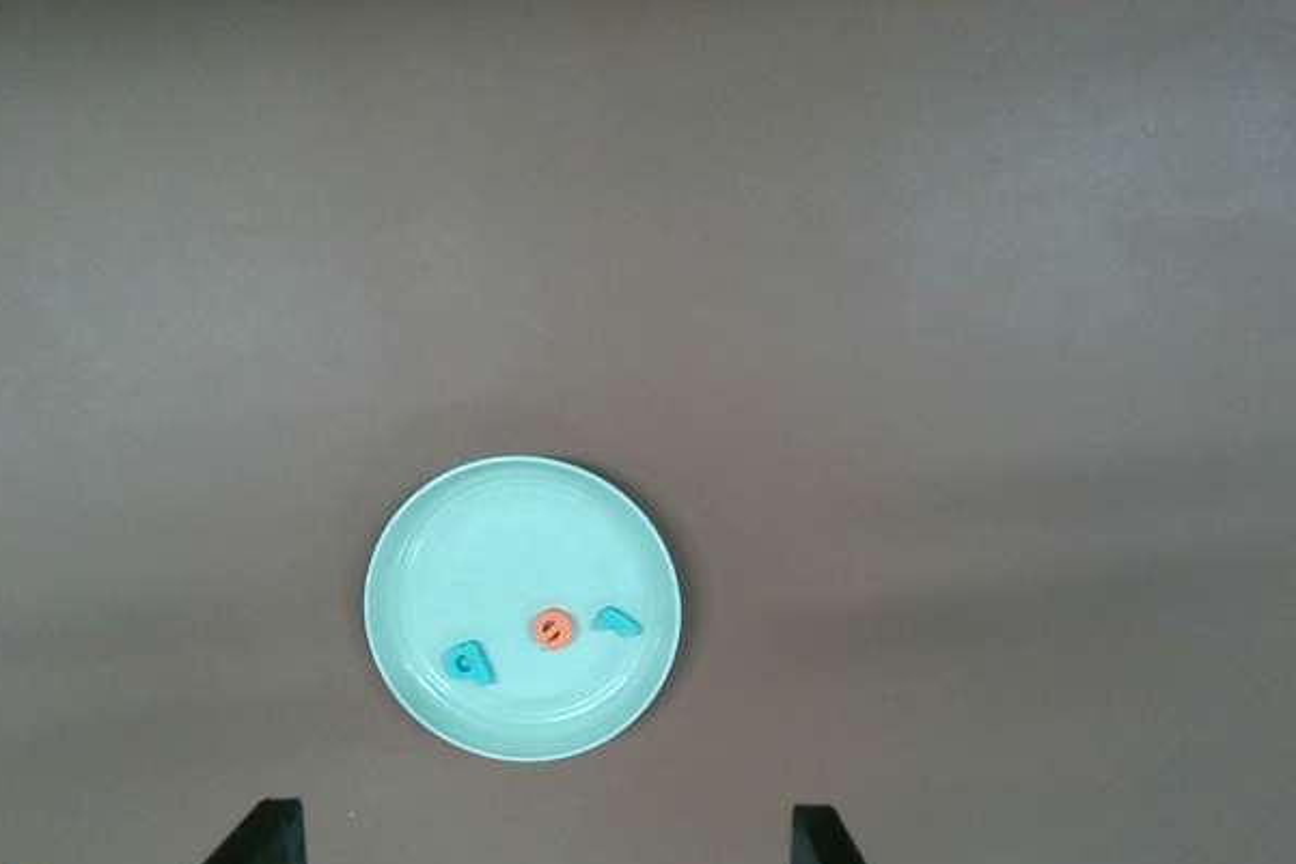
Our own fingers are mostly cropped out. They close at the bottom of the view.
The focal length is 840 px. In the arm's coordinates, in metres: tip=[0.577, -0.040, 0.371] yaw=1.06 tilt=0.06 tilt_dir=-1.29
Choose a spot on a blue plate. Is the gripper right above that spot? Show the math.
Blue plate: at (522, 587)
Where the gripper would land: (613, 523)
Error right in the picture ≈ -0.059 m
Error up in the picture ≈ -0.042 m
Picture right, in the arm's axes = (cos(yaw), sin(yaw)) = (cos(1.06), sin(1.06)) = (0.489, 0.872)
Picture up, in the arm's axes = (-sin(yaw), cos(yaw)) = (-0.872, 0.489)
Move = error right × picture right + error up × picture up = -0.059 × (0.489, 0.872) + (-0.042) × (-0.872, 0.489) = (0.008, -0.072) m
New position = tip + move = (0.577, -0.040) + (0.008, -0.072) = (0.585, -0.112) m
Length of the move = √(0.008² + (-0.072)²) = 0.072 m
Lined up (within 0.02 m)? 0.072 ≥ 0.02, so no
